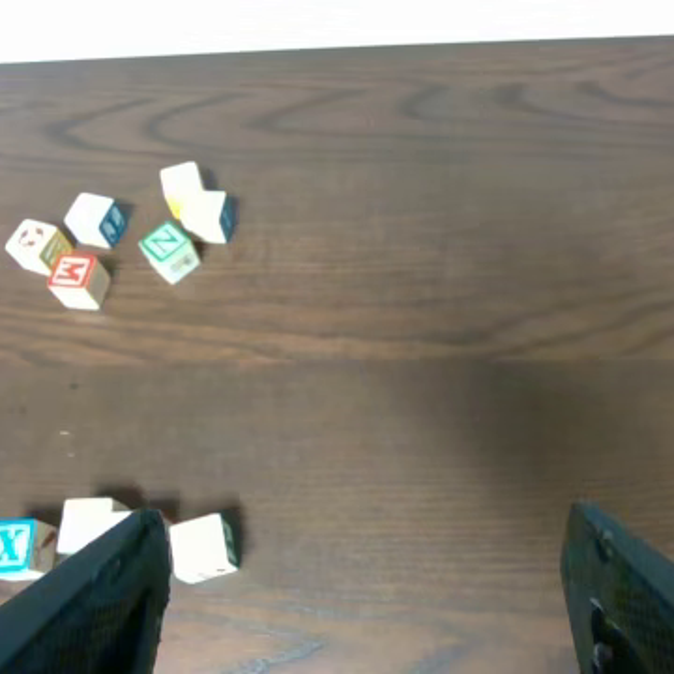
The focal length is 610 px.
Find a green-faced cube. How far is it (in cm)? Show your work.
Location: (165, 246)
Opposite edges: (156, 231), (186, 274)
Apparent span = √((186 − 156)² + (274 − 231)²) = 52 px
Real span ≈ 3.9 cm
Distance = focal length × real span ÷ apparent span = 610 × 3.9 ÷ 52 = 45.8 cm
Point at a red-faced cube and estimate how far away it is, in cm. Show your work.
Location: (79, 283)
Opposite edges: (69, 307), (90, 255)
Apparent span = √((90 − 69)² + (307 − 255)²) = 56 px
Real span ≈ 4.4 cm
Distance = focal length × real span ÷ apparent span = 610 × 4.4 ÷ 56 = 47.9 cm
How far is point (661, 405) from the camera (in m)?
0.407
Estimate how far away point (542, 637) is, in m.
0.346
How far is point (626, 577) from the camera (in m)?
0.073
